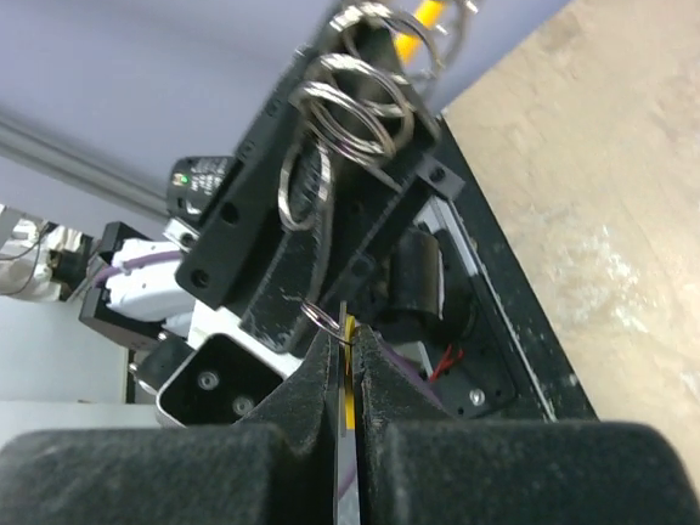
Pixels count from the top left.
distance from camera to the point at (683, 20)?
The point at (683, 20) sits about 428 millimetres away.

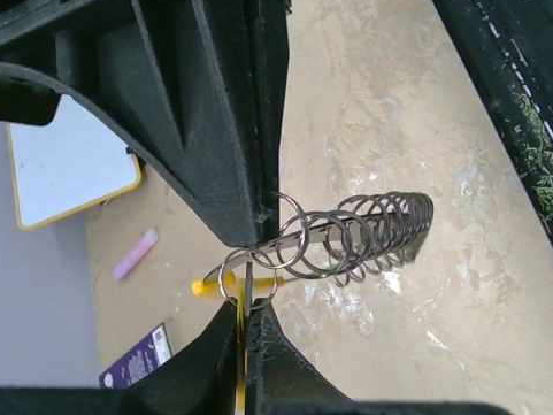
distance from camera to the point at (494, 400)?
The point at (494, 400) sits about 366 millimetres away.

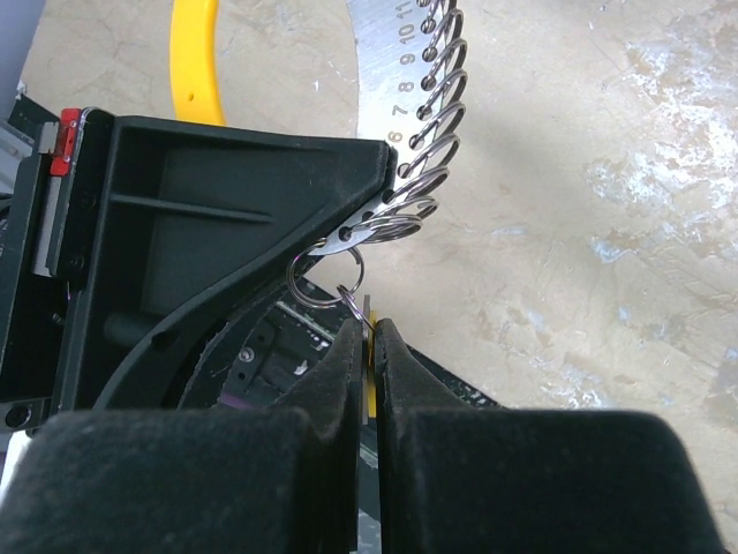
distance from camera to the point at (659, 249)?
The point at (659, 249) sits about 320 millimetres away.

